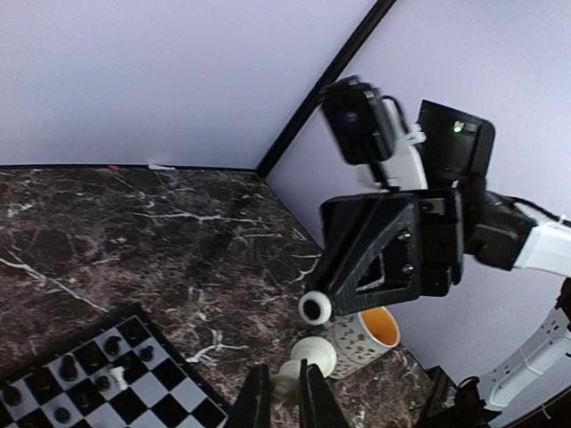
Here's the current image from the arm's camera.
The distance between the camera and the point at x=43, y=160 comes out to 42.1 cm.
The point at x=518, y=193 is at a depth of 51.1 cm.
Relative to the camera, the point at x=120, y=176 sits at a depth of 50.8 cm.
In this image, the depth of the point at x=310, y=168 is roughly 82.1 cm.
